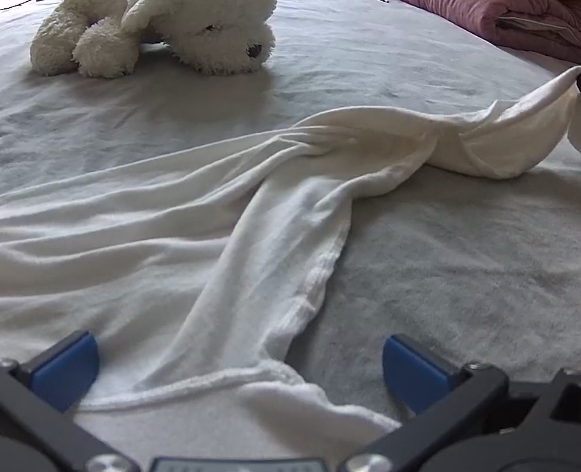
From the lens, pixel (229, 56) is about 39.7 cm away.
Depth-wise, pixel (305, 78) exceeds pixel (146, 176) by 17.5 cm.
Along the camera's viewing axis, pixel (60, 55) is 38.1 cm out.
